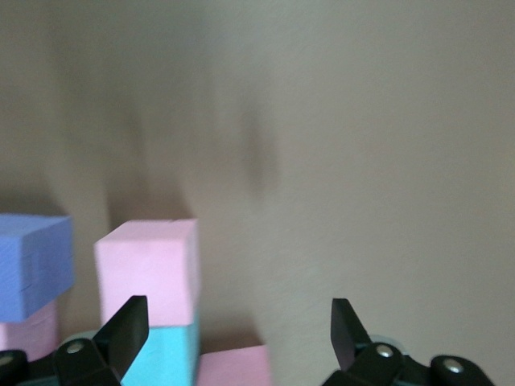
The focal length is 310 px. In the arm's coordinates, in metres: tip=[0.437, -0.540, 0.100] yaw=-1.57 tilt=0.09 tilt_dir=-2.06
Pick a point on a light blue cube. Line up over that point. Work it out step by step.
Light blue cube: at (165, 354)
Where the gripper would land: (238, 252)
Offset right in the image ≈ -0.053 m
Offset up in the image ≈ -0.053 m
Image right, in the arm's axes = (cos(yaw), sin(yaw)) = (cos(-1.57), sin(-1.57)) = (0.001, -1.000)
Image up, in the arm's axes = (-sin(yaw), cos(yaw)) = (1.000, 0.001)
Move = offset right * image right + offset up * image up = -0.053 * (0.001, -1.000) + (-0.053) * (1.000, 0.001) = (-0.053, 0.053) m
Target = tip + move = (0.437, -0.540) + (-0.053, 0.053) = (0.384, -0.487) m
Distance to move = sqrt((-0.053)^2 + 0.053^2) = 0.075 m
Already lined up (within 0.02 m)? 0.075 >= 0.02, so no
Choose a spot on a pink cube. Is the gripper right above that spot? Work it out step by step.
Pink cube: at (149, 269)
Where the gripper would land: (238, 252)
Offset right in the image ≈ -0.059 m
Offset up in the image ≈ 0.009 m, ignoring height (the point only appears below the landing spot because of the viewpoint)
Image right, in the arm's axes = (cos(yaw), sin(yaw)) = (cos(-1.57), sin(-1.57)) = (0.001, -1.000)
Image up, in the arm's axes = (-sin(yaw), cos(yaw)) = (1.000, 0.001)
Move = offset right * image right + offset up * image up = -0.059 * (0.001, -1.000) + 0.009 * (1.000, 0.001) = (0.009, 0.059) m
Target = tip + move = (0.437, -0.540) + (0.009, 0.059) = (0.446, -0.481) m
Distance to move = sqrt(0.009^2 + 0.059^2) = 0.060 m
Lined up (within 0.02 m)? 0.060 >= 0.02, so no
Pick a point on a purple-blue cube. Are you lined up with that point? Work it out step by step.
Purple-blue cube: at (32, 266)
Where the gripper would land: (238, 252)
Offset right in the image ≈ -0.141 m
Offset up in the image ≈ 0.011 m, ignoring height (the point only appears below the landing spot because of the viewpoint)
Image right, in the arm's axes = (cos(yaw), sin(yaw)) = (cos(-1.57), sin(-1.57)) = (0.001, -1.000)
Image up, in the arm's axes = (-sin(yaw), cos(yaw)) = (1.000, 0.001)
Move = offset right * image right + offset up * image up = -0.141 * (0.001, -1.000) + 0.011 * (1.000, 0.001) = (0.011, 0.141) m
Target = tip + move = (0.437, -0.540) + (0.011, 0.141) = (0.448, -0.399) m
Distance to move = sqrt(0.011^2 + 0.141^2) = 0.141 m
Lined up (within 0.02 m)? 0.141 >= 0.02, so no
